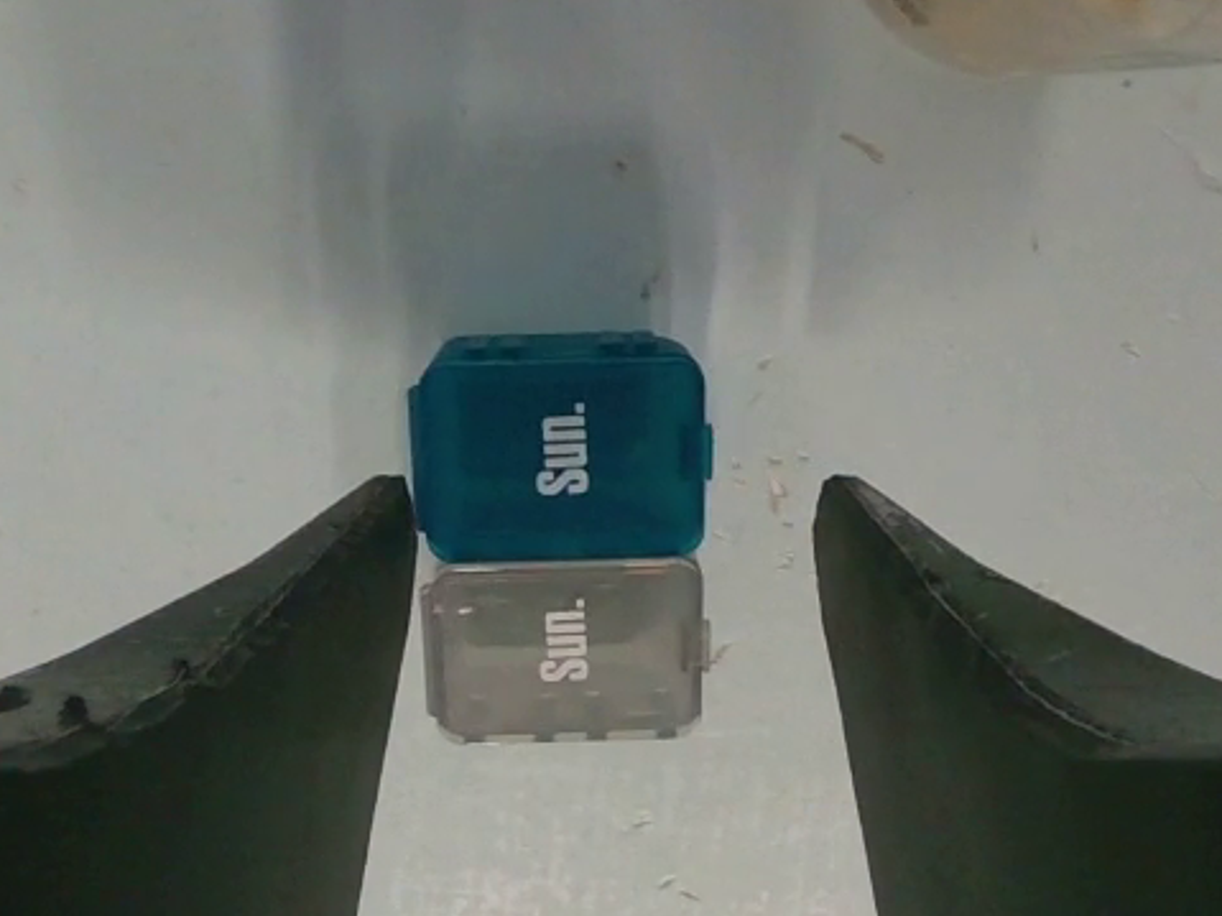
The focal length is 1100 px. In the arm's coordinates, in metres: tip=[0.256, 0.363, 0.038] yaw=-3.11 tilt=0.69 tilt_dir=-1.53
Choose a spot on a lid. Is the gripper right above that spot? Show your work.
Lid: at (559, 641)
Spot straight below the gripper: (614, 505)
Gap right in the image ≈ -0.008 m
Gap up in the image ≈ -0.021 m
Image right, in the arm's axes = (cos(yaw), sin(yaw)) = (cos(-3.11), sin(-3.11)) = (-1.000, -0.032)
Image up, in the arm's axes = (-sin(yaw), cos(yaw)) = (0.032, -1.000)
Move = gap right · image right + gap up · image up = -0.008 · (-1.000, -0.032) + (-0.021) · (0.032, -1.000) = (0.007, 0.021) m
Target = tip + move = (0.256, 0.363) + (0.007, 0.021) = (0.263, 0.384) m
Length of the move = √(0.007² + 0.021²) = 0.022 m
Lined up (within 0.02 m)? 0.022 ≥ 0.02, so no
